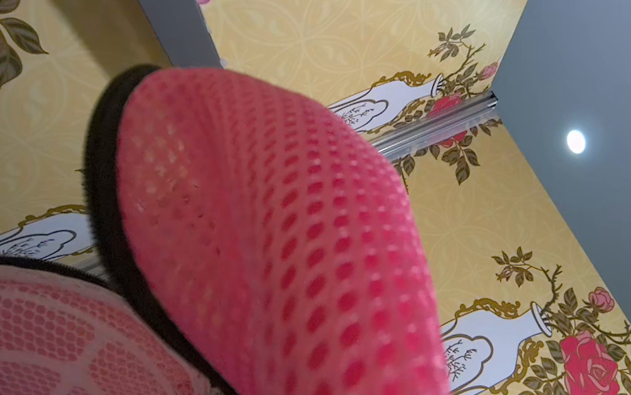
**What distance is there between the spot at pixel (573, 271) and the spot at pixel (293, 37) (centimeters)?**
67.9 centimeters

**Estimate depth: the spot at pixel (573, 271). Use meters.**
0.792 meters

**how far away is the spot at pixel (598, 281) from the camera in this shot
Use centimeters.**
78.0 centimeters

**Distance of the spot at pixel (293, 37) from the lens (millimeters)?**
603 millimeters

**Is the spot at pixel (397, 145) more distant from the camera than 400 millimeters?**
yes

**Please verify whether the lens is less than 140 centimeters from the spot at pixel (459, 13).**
yes

